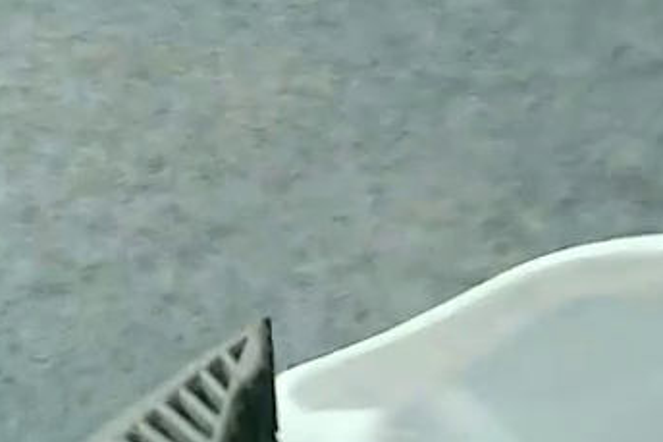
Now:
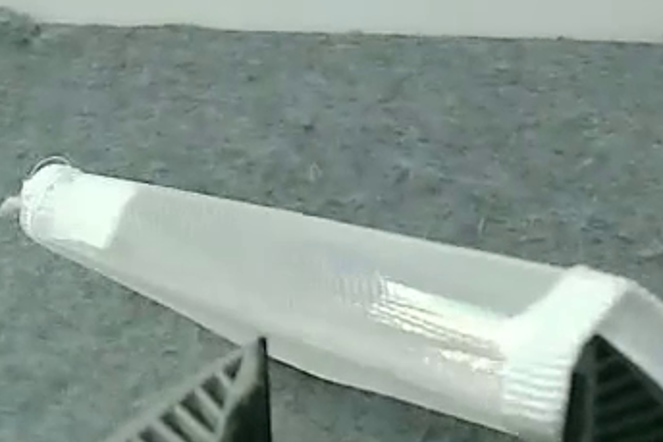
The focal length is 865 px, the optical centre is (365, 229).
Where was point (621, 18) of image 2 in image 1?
out of view
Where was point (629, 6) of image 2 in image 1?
out of view
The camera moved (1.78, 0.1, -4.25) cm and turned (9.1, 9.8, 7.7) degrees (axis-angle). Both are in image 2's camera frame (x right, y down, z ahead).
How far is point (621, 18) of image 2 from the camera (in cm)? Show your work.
Same point in image 1: out of view, so can't triangulate
Depth ~ 50.1 cm
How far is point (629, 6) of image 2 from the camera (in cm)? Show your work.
Same point in image 1: out of view, so can't triangulate
Depth ~ 49.6 cm
